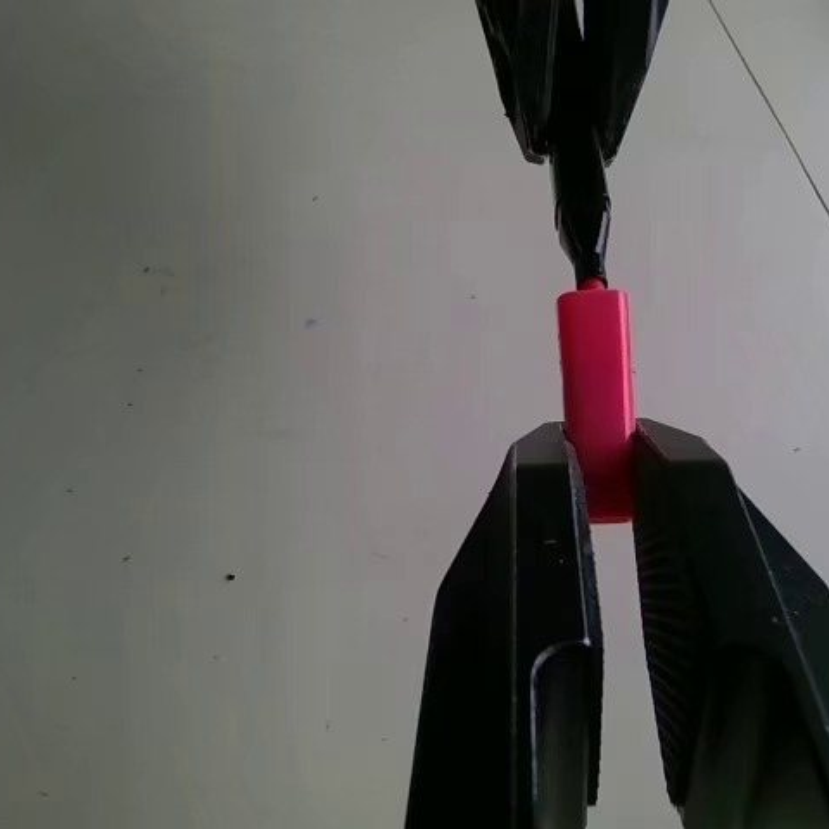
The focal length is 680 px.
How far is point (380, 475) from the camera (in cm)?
18.2
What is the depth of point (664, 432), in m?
0.10
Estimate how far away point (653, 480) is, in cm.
8.2
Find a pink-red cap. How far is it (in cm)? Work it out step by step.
Position in the image: (596, 384)
Edge pixels: (591, 283), (607, 521)
Apparent size = √((607 - 591)² + (521 - 283)²) = 239 px
True size ≈ 3.4 cm
Distance = focal length · true size / apparent size = 680 · 3.4 / 239 = 9.7 cm
